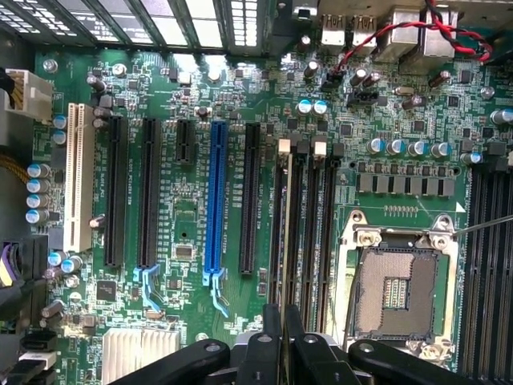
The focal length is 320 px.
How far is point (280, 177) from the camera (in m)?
0.196
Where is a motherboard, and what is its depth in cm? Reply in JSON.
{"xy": [216, 188], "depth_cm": 18.9}
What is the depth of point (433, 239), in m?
0.197
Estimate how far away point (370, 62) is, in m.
0.195
